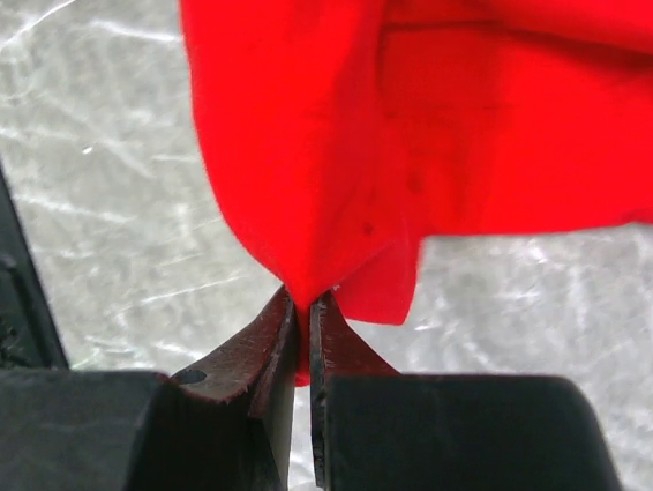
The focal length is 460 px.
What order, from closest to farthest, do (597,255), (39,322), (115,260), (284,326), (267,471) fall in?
(267,471), (284,326), (597,255), (115,260), (39,322)

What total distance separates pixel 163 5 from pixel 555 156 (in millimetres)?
254

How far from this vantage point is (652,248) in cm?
26.9

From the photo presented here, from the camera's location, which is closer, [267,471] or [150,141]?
[267,471]

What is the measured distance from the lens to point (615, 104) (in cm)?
23.8

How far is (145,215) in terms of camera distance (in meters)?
0.32

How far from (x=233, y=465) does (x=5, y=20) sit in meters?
0.36

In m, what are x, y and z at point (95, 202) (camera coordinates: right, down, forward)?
(-0.166, -0.031, 0.321)

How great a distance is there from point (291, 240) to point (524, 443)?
0.322ft

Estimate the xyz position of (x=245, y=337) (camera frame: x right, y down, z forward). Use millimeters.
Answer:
(-18, 20, 98)

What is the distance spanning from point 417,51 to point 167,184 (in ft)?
0.60

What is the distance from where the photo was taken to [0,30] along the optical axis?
303 millimetres

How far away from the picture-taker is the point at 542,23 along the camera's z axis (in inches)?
8.93

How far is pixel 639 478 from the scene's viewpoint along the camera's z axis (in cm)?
30.3

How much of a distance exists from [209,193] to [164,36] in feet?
0.34

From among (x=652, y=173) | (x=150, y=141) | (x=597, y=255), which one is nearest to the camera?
(x=652, y=173)

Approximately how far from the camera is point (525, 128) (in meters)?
0.25

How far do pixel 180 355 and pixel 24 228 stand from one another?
5.97 inches

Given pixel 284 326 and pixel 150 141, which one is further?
pixel 150 141

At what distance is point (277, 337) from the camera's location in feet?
0.33

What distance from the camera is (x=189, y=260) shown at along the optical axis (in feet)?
1.05

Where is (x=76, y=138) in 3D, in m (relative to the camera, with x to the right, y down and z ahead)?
(-0.175, -0.075, 0.312)

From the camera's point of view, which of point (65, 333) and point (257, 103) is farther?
point (65, 333)
